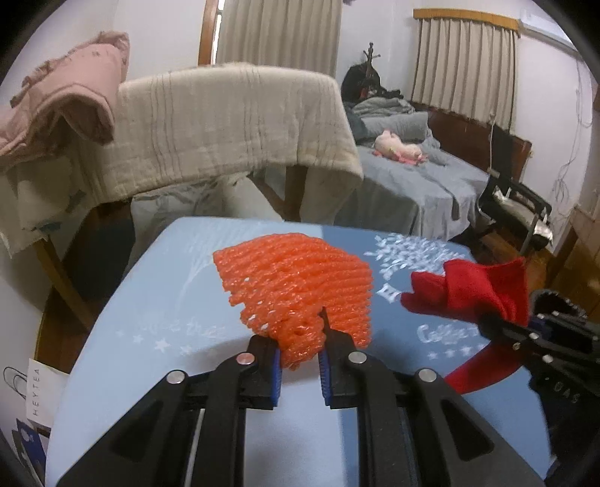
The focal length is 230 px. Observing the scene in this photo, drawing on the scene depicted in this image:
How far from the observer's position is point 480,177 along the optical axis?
1311 mm

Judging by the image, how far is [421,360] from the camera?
200 millimetres

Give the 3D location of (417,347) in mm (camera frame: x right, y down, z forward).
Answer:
(129, 101, 214)

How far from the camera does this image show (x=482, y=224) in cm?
118.3

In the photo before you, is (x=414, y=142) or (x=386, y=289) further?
(x=414, y=142)

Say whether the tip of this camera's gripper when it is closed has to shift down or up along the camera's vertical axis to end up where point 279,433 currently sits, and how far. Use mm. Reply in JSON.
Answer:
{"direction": "down", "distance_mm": 107}

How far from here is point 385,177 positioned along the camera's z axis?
0.866 metres

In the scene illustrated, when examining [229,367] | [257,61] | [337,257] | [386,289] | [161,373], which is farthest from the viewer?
[257,61]

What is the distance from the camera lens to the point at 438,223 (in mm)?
902

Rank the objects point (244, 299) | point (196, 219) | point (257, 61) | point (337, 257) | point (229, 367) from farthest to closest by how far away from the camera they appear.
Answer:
1. point (257, 61)
2. point (196, 219)
3. point (337, 257)
4. point (244, 299)
5. point (229, 367)

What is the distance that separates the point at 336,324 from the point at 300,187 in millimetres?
624

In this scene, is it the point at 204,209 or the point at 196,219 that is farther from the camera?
the point at 204,209

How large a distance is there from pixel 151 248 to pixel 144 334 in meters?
0.163

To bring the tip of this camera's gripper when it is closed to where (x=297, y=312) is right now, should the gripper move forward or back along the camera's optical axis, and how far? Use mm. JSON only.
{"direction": "back", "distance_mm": 39}

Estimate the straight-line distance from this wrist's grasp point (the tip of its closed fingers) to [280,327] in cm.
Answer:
4.6

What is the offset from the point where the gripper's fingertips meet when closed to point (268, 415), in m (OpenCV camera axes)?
(-0.025, 0.097, 0.023)

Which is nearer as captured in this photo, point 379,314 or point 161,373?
point 161,373

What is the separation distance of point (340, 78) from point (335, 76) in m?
0.076

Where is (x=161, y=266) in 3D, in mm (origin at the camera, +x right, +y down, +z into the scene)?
(-195, 16, 281)

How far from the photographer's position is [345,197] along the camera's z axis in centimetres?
66.7

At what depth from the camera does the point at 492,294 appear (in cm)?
11.9

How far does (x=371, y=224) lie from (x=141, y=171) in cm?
85.7

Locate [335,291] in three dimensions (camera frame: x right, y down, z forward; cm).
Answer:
(1.9, 1.9, 12.0)

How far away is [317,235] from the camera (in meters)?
0.362

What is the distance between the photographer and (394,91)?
1305 millimetres

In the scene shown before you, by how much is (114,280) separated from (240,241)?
1.013m

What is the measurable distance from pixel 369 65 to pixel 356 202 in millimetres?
2557
